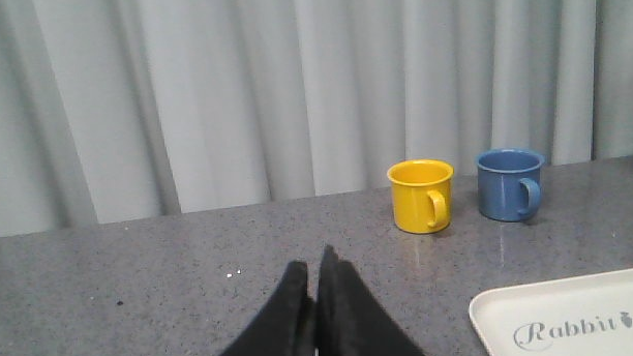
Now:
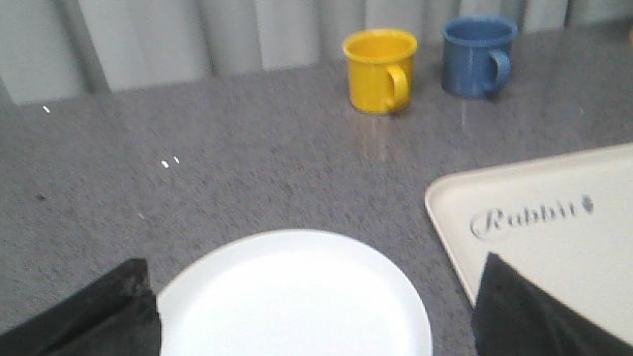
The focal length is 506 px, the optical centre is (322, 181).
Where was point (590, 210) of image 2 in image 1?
[629, 325]
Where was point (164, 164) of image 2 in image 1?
[228, 275]
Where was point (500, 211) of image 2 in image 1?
[541, 324]
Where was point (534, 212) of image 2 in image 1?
[574, 326]
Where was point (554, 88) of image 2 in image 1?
[586, 214]
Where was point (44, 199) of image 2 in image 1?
[123, 304]
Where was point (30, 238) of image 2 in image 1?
[109, 338]
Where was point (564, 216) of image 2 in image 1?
[603, 330]
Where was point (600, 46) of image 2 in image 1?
[627, 177]
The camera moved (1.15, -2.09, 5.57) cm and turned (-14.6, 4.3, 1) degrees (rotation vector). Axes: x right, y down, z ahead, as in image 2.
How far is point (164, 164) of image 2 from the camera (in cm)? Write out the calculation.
Match in image 1: (228, 275)
Lens distortion: small
Without the rotation = (228, 275) rotated by (14.6, -4.3, -1) degrees = (190, 147)
Parallax in x = 190 − 164 = 26 px
Pixels from centre = 190 − 322 = -132 px
Depth = (focal length × move right − pixels from centre × move ahead) / parallax = (506 × 1.15 − (-132) × 5.57) / 26 = (581.9 − (-735.24)) / 26 = 1317.14 / 26 = 50.7 cm
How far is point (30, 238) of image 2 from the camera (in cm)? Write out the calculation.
Match in image 1: (109, 338)
Lens distortion: small
Without the rotation = (109, 338) rotated by (14.6, -4.3, -1) degrees = (75, 211)
Parallax in x = 75 − 30 = 45 px
Pixels from centre = 75 − 322 = -247 px
Depth = (focal length × move right − pixels from centre × move ahead) / parallax = (506 × 1.15 − (-247) × 5.57) / 45 = (581.9 − (-1375.79)) / 45 = 1957.69 / 45 = 43.5 cm
